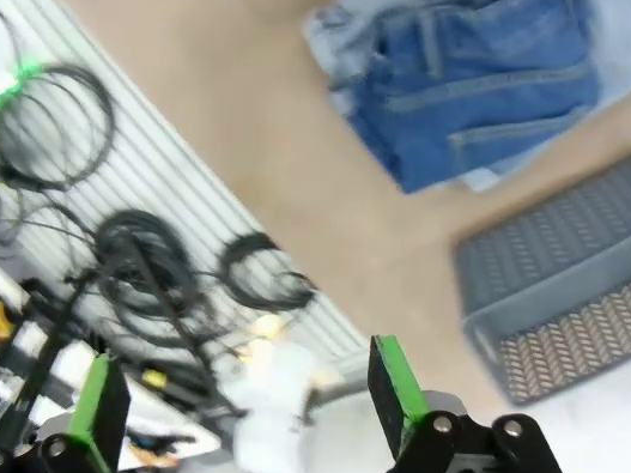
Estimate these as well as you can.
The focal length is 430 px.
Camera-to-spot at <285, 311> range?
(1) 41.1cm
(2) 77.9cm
(2) 77.9cm
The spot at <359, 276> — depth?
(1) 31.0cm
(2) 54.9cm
(2) 54.9cm
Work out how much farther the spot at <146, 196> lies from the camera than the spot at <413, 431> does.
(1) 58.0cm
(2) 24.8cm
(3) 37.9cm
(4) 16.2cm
(1) 58.0cm
